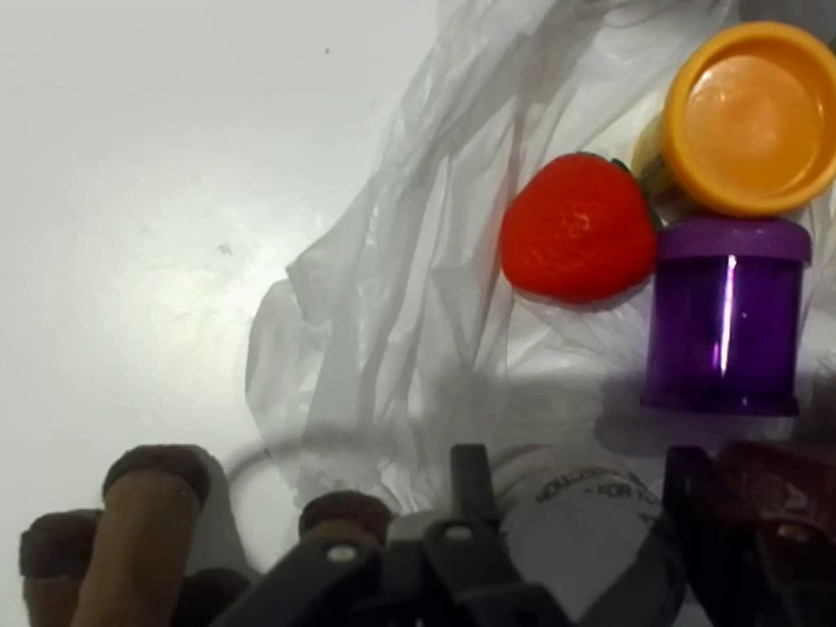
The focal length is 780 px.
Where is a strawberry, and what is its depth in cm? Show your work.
Location: (576, 229)
Edges: (499, 249), (650, 211)
Size in pixels = sqrt((650 - 499)^2 + (249 - 211)^2) = 156 px
Real size: about 4.5 cm
Depth = focal length * real size / size in pixels = 780 * 4.5 / 156 = 22.5 cm
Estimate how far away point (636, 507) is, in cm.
15.7
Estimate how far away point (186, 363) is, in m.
0.259
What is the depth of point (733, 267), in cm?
22.4
